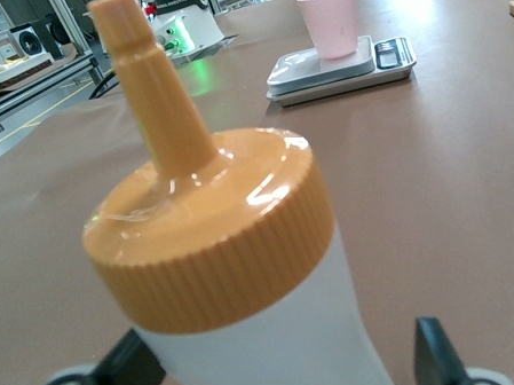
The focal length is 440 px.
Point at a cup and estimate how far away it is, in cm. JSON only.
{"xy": [327, 8], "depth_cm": 55.3}
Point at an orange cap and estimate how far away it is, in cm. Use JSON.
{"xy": [219, 226], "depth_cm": 7.5}
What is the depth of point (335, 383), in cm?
10.0
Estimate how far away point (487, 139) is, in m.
0.387
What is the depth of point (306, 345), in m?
0.090
